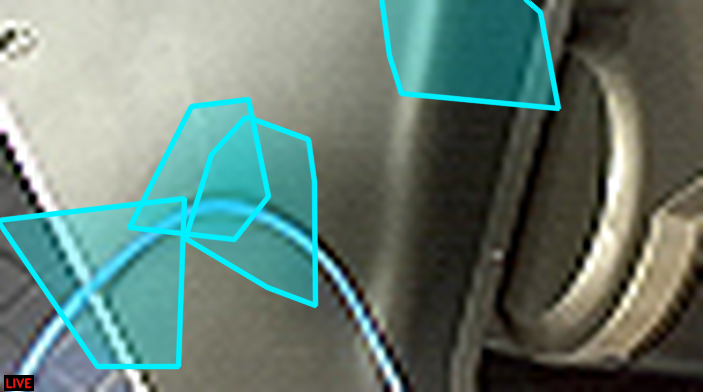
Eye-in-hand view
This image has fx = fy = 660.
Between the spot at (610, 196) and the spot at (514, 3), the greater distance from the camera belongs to the spot at (514, 3).
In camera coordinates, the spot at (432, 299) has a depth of 0.262 m.
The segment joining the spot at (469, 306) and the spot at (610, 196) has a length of 0.073 m.
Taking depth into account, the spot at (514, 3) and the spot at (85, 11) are 0.152 m apart.
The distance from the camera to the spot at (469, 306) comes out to 0.247 m.
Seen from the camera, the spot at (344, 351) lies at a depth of 0.272 m.
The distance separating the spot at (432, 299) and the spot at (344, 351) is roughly 0.043 m.
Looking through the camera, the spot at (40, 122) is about 0.240 m away.
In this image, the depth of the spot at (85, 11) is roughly 0.239 m.
